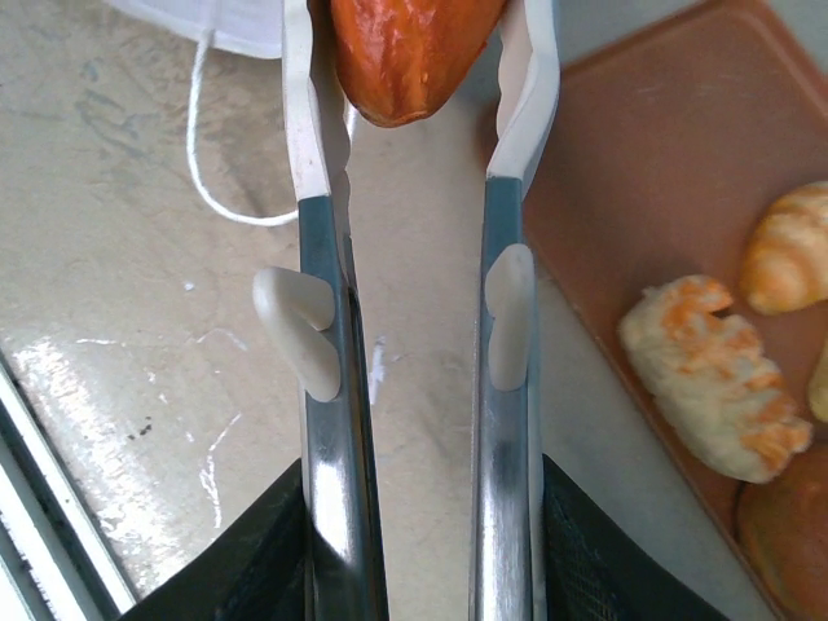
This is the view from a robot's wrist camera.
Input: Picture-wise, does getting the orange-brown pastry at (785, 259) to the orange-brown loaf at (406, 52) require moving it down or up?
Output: up
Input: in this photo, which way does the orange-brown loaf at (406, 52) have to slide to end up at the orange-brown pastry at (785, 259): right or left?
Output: right
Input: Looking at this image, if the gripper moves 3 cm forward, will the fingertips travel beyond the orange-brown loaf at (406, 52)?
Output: no
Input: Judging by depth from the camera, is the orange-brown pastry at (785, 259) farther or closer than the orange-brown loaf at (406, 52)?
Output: farther
